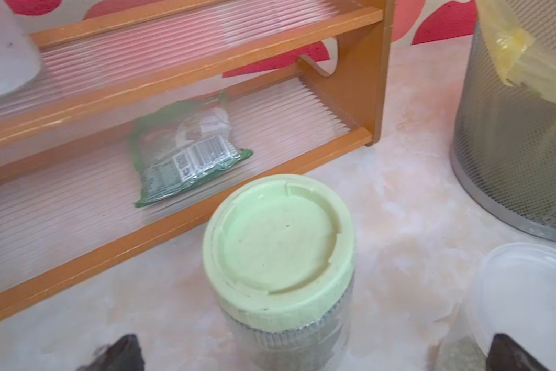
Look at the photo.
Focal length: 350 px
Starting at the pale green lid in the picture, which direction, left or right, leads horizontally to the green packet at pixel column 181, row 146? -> left
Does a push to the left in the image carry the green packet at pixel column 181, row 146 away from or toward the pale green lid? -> away from
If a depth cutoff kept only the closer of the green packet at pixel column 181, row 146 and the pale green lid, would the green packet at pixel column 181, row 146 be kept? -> no
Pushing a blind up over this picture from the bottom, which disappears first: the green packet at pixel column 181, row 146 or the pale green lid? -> the pale green lid
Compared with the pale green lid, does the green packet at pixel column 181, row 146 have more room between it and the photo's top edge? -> no
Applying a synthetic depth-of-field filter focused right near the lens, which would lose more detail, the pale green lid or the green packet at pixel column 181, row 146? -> the green packet
